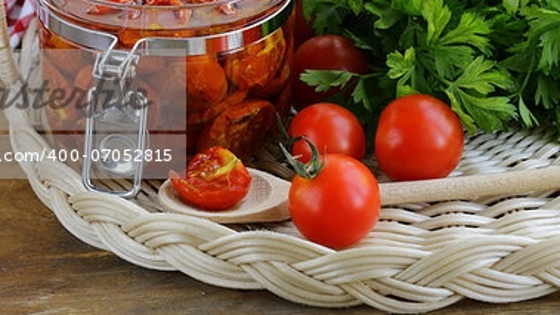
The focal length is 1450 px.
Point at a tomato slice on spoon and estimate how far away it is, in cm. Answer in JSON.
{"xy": [213, 179], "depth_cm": 56.8}
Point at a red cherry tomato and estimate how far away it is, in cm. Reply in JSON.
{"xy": [336, 203], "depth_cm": 54.1}
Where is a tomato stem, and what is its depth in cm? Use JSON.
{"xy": [300, 166], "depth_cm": 53.7}
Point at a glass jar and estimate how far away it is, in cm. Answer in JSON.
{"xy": [203, 36], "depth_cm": 57.5}
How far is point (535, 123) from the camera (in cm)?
62.7
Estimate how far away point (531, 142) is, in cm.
63.4
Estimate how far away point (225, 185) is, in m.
0.566
